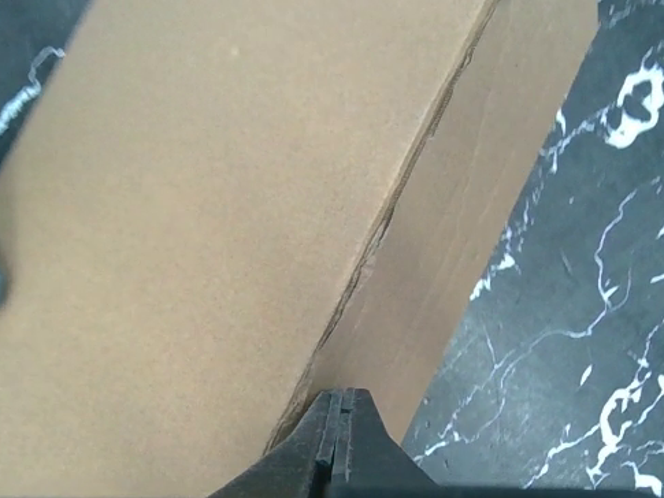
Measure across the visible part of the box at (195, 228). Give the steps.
True span ≈ 17.4 cm
Opposite edges: (18, 141), (443, 350)
Apparent span = √((443 - 18)² + (350 - 141)²) = 474 px
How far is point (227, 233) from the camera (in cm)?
16.3
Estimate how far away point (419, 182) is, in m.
0.15
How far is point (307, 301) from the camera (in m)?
0.15
